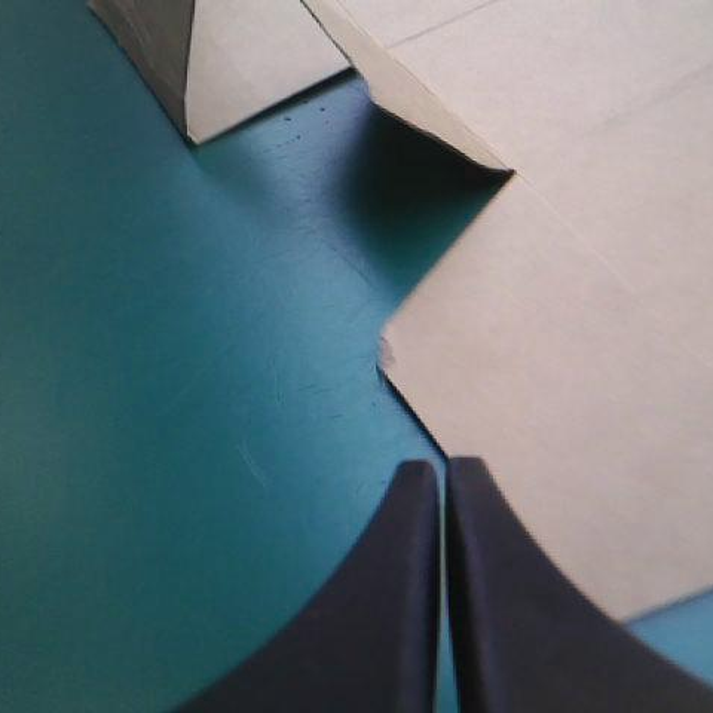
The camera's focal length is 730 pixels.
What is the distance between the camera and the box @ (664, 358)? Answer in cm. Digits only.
27.3
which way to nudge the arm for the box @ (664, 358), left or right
right
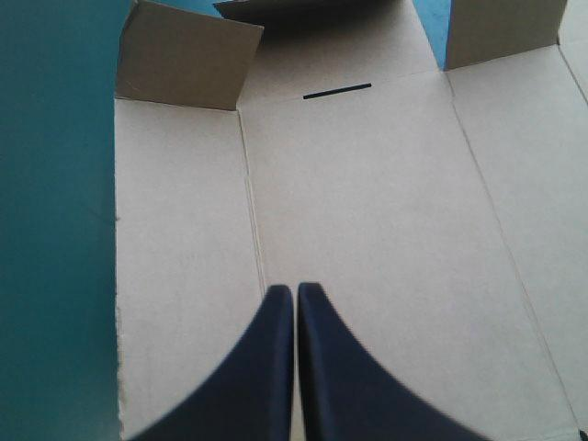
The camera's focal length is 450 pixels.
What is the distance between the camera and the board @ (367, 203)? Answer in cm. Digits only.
34.8
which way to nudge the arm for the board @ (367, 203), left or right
right
